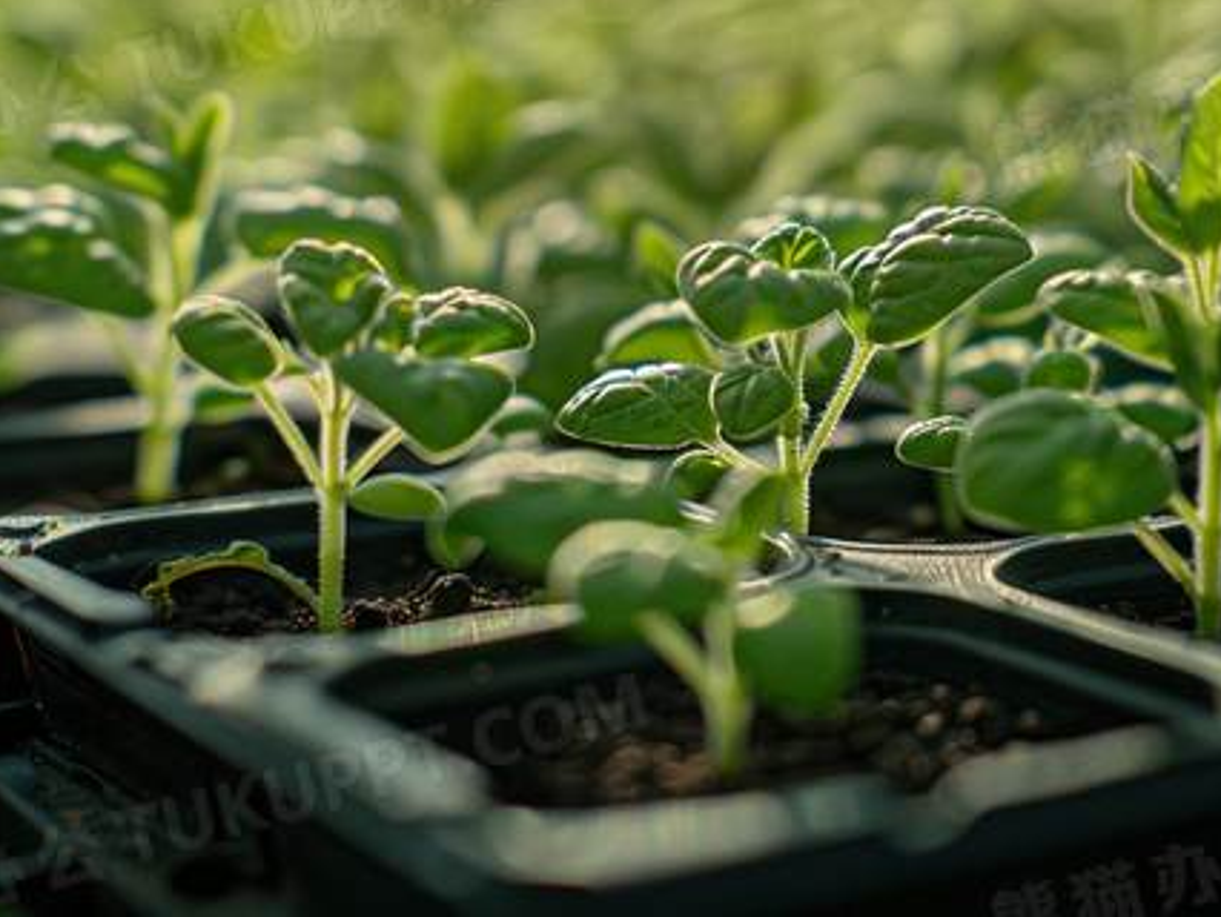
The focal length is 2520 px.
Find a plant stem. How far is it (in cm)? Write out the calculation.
Position in the image: (826, 431)
Edges: (792, 528), (864, 342)
Size in pixels = √((864 - 792)² + (528 - 342)²) = 199 px
Physical size ≈ 2.0 cm
Depth = focal length · physical size / size in pixels = 2520 · 2.0 / 199 = 25.3 cm
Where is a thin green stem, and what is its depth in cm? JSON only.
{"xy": [1213, 514], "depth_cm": 23.7}
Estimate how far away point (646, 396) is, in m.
0.242
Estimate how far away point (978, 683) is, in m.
0.229
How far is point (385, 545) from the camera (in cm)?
28.7
